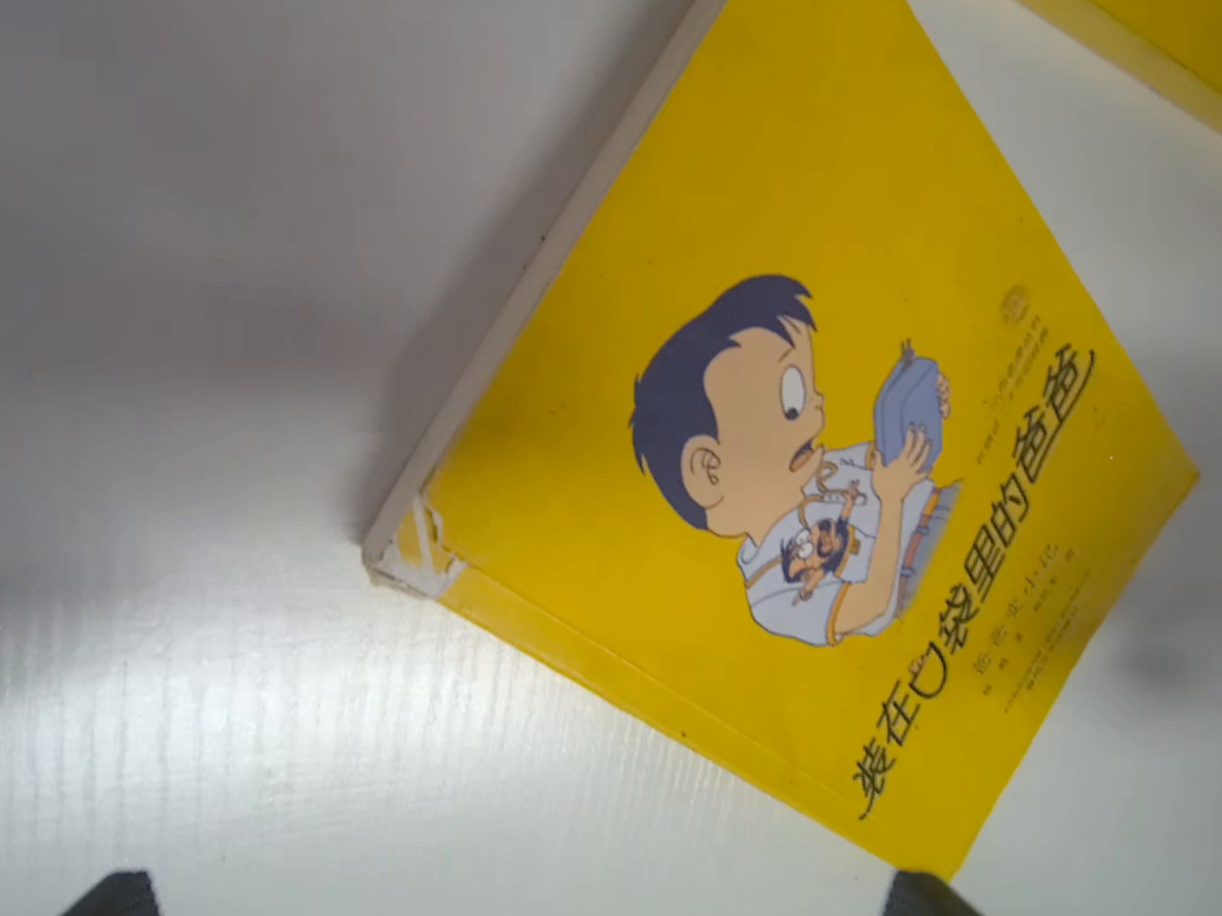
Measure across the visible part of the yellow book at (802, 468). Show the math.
Real span ~ 14.0 cm
Opposite edges: (648, 721), (997, 151)
Span in pixels = sqrt((997 - 648)**2 + (721 - 151)**2) = 668 px
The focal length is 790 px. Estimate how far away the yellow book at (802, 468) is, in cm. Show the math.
Distance = focal length * real span / span in pixels = 790 * 14.0 / 668 = 16.6 cm
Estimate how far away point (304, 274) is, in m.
0.13
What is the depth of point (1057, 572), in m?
0.22
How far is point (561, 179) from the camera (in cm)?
14.7
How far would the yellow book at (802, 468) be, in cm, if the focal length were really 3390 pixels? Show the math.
Distance = focal length * real span / span in pixels = 3390 * 14.0 / 668 = 71.0 cm
